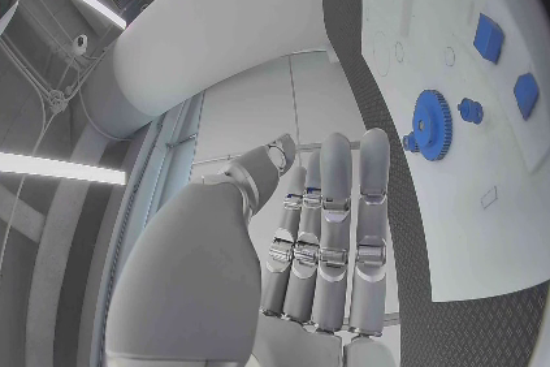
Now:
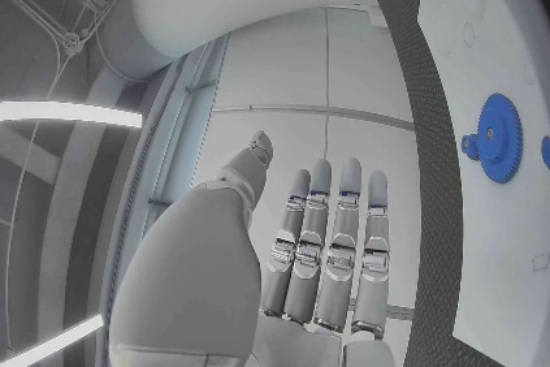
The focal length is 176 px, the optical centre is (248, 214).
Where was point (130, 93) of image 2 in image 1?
[113, 151]
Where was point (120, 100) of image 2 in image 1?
[103, 159]
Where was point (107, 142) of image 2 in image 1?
[91, 201]
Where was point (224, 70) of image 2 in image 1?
[201, 125]
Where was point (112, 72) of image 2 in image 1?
[95, 131]
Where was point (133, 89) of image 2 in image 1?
[115, 148]
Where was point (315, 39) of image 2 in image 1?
[282, 85]
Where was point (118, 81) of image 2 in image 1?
[101, 140]
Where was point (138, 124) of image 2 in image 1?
[121, 181]
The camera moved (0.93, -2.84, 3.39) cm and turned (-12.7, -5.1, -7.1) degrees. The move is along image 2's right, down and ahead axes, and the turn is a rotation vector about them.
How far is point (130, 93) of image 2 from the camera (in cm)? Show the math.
Match in image 1: (113, 151)
Lens distortion: too large to triangulate
Estimated depth ≈ 155.0 cm
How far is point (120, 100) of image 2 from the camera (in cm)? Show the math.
Match in image 1: (103, 159)
Lens distortion: too large to triangulate
Estimated depth ≈ 144.5 cm
